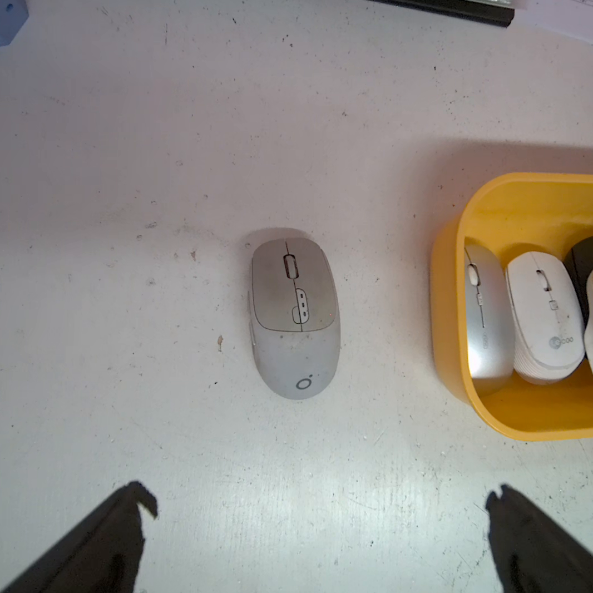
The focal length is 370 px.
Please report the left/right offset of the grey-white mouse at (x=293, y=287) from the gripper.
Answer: 1.4cm to the left
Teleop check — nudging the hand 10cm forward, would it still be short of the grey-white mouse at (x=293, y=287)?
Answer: yes
